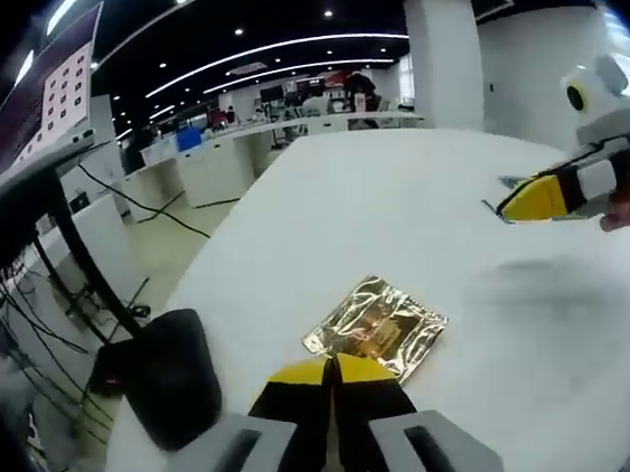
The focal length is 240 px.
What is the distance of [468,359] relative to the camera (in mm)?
91

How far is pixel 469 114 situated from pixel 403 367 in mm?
2953

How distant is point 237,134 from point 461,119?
8.108 ft

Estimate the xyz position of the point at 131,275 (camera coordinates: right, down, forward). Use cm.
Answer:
(-137.8, 27.1, 135.7)

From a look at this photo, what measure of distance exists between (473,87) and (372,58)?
10.104 feet

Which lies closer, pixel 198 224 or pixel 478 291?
pixel 478 291

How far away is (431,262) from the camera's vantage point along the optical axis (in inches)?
6.46

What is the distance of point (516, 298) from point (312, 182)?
0.311 meters

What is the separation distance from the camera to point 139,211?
2621mm

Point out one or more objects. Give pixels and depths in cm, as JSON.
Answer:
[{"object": "white table", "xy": [386, 211], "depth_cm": 24.5}, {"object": "crumpled gold foil sachet", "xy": [376, 326], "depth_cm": 11.7}]

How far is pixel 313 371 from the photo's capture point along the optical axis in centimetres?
8.7

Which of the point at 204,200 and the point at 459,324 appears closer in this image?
the point at 459,324

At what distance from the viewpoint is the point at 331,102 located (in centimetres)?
305.6

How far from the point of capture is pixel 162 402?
7.7cm

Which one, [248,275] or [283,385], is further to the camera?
[248,275]

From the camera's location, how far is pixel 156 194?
2.696 m

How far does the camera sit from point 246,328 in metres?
0.138

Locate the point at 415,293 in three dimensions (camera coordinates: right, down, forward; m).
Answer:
(0.066, 0.037, 0.142)
